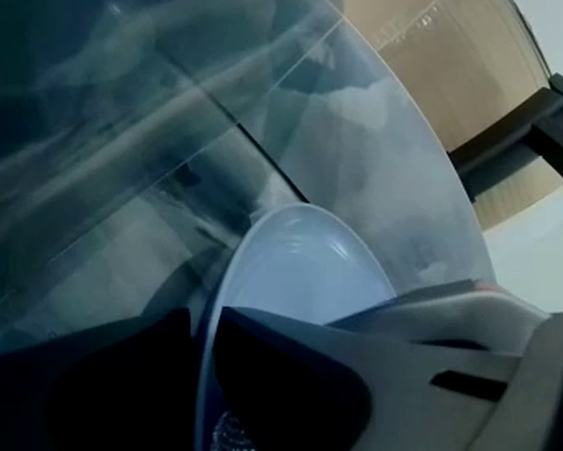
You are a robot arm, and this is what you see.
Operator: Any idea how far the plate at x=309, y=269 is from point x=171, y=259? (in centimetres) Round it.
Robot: 9 centimeters
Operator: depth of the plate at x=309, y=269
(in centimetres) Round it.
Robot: 17 centimeters
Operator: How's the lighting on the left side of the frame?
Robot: Dim and shadowy, with a bluish cast.
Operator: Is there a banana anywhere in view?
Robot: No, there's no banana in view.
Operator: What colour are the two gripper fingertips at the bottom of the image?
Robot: The gripper fingertips are black.
